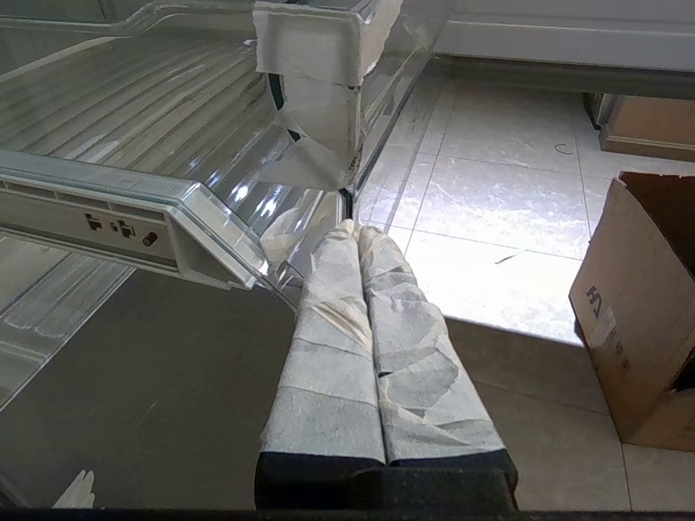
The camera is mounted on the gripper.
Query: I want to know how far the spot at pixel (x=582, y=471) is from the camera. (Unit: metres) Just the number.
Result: 0.941
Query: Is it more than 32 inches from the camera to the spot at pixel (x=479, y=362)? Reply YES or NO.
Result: YES
